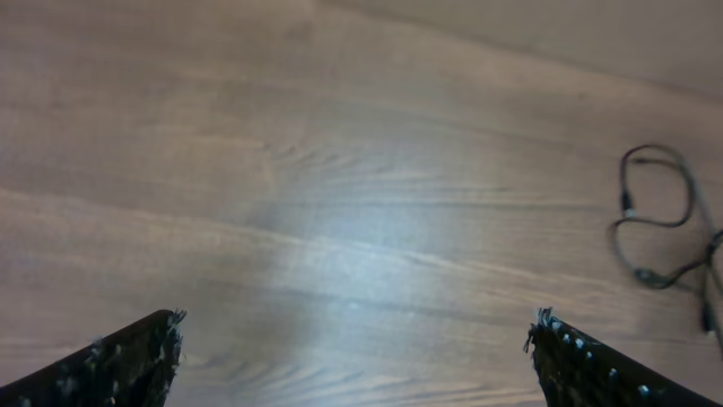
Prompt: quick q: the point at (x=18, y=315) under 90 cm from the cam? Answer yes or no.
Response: yes

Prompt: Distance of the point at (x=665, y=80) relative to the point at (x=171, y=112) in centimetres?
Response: 82.8

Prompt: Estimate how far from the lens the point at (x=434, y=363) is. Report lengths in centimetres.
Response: 48.8

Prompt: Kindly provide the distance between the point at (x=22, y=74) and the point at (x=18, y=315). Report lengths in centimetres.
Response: 30.3

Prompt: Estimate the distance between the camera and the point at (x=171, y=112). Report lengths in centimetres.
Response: 49.3

